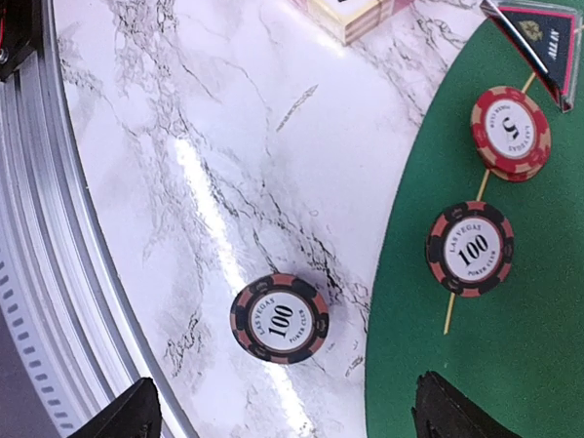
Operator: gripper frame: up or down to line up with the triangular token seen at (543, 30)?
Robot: In the end effector's frame, pointing straight at the triangular token seen at (543, 30) requires the gripper to move up.
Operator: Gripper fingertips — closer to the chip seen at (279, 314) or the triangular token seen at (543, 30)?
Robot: Checking the chip seen at (279, 314) against the triangular token seen at (543, 30), the one nearer my gripper is the chip.
